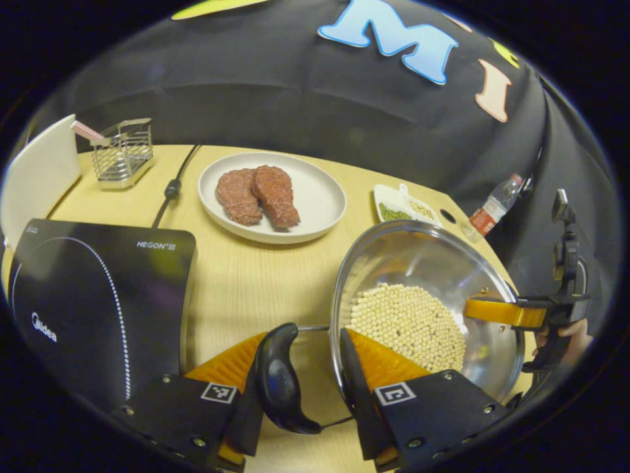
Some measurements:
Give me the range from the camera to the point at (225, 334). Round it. 15 centimetres
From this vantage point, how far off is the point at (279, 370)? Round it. 9 centimetres
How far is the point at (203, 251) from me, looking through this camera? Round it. 20 centimetres
